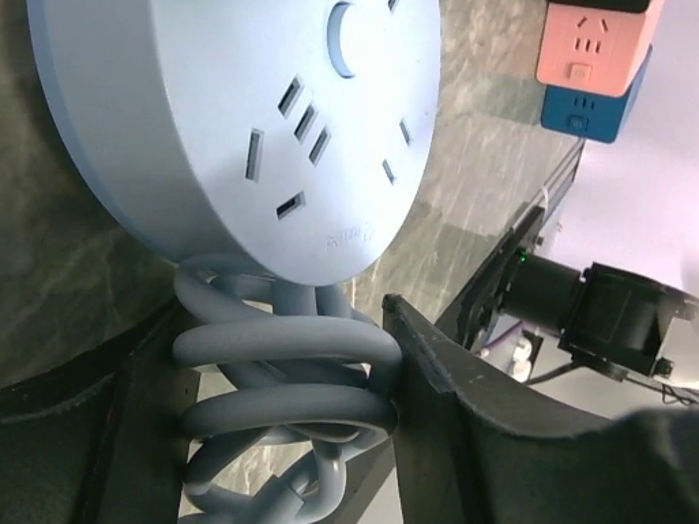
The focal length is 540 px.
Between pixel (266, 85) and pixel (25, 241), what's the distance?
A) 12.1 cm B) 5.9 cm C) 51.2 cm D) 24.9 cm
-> B
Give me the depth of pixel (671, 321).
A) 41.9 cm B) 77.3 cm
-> A
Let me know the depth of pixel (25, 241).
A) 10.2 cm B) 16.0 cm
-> A
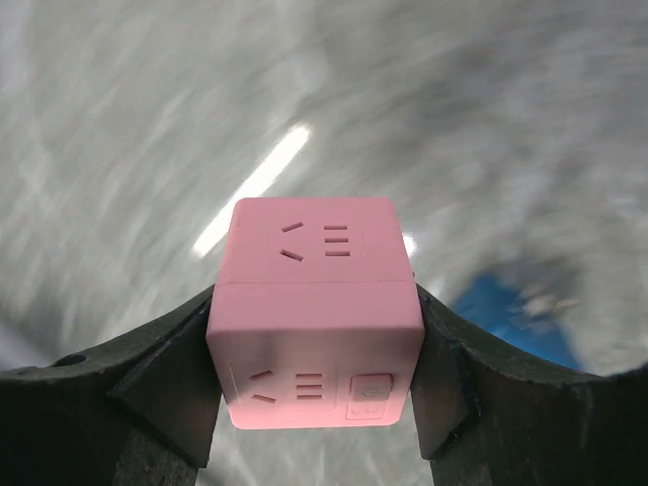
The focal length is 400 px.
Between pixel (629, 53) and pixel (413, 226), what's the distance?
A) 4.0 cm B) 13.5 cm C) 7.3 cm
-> B
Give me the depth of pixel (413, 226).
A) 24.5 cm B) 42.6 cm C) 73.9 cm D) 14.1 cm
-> A
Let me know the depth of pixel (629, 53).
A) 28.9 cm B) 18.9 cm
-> B
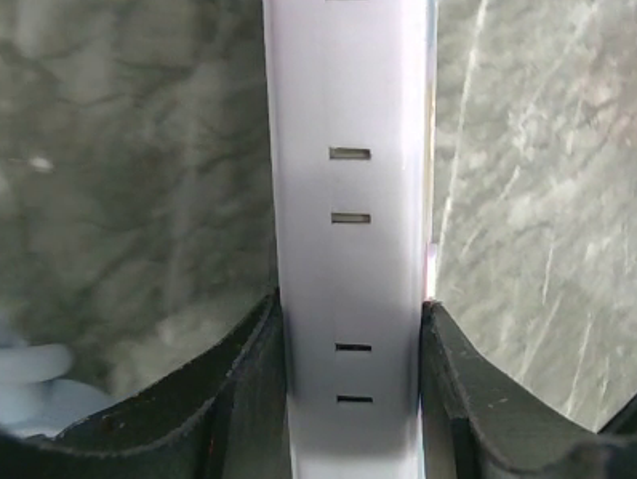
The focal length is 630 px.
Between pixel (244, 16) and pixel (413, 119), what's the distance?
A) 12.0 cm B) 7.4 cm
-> B
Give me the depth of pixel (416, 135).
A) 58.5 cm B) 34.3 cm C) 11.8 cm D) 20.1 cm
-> C
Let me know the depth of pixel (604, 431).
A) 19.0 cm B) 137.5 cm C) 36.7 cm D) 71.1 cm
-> C
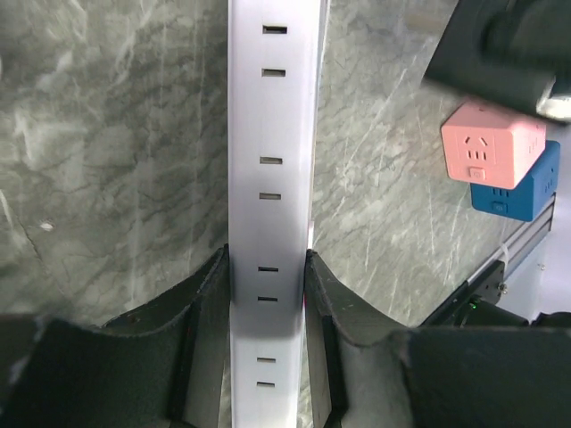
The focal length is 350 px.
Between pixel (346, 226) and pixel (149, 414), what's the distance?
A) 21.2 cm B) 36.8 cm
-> A
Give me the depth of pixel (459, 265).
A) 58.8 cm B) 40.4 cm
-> B
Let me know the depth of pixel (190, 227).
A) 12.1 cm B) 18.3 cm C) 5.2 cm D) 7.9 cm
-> B
